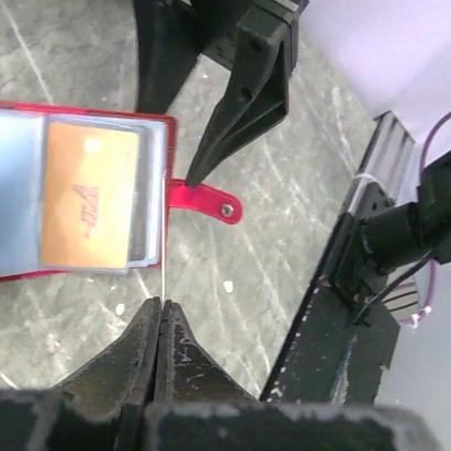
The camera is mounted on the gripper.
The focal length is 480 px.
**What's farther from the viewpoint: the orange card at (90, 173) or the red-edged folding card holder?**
the red-edged folding card holder

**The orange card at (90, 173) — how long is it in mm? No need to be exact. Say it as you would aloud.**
eighty-seven millimetres

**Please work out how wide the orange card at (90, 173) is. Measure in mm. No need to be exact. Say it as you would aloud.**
fifty-five millimetres

